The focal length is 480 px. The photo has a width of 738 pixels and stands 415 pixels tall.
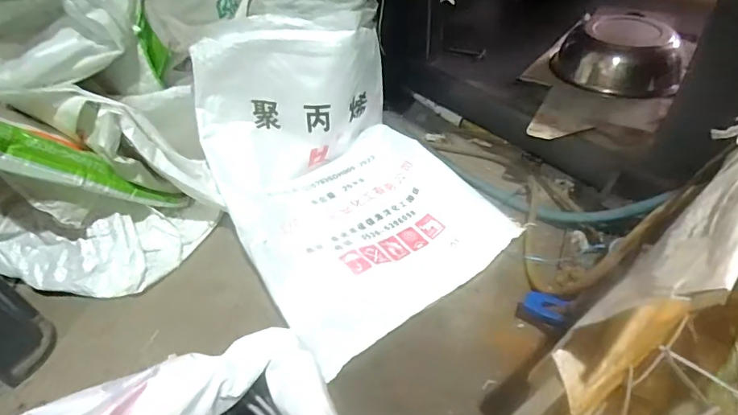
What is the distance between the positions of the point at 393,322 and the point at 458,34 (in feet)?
2.723

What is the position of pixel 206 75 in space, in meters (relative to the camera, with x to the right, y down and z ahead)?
(-0.357, -0.292, 1.062)

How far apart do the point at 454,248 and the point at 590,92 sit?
0.526m

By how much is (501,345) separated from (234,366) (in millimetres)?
564

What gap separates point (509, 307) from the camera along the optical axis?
96.5 cm

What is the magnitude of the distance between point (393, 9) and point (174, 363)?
3.514ft

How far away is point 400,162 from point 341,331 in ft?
1.677

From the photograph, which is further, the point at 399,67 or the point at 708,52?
the point at 399,67

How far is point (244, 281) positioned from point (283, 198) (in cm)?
22.2

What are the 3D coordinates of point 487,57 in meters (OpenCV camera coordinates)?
(0.342, -0.432, 1.386)

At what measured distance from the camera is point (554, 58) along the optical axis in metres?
1.291

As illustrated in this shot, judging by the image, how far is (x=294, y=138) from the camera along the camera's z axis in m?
1.142

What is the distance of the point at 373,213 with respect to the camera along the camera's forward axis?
1158mm

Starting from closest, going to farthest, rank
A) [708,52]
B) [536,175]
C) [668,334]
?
[668,334]
[708,52]
[536,175]

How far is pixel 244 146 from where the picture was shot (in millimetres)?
1114

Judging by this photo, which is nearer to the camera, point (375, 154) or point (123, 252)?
point (123, 252)

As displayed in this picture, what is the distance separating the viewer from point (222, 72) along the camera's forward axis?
3.519ft

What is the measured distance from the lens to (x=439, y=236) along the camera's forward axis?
109.6cm

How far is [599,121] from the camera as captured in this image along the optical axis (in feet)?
3.513

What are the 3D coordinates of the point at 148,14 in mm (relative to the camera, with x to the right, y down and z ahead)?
(-496, -435, 1086)

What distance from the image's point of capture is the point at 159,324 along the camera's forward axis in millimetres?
982

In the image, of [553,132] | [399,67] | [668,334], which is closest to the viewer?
[668,334]
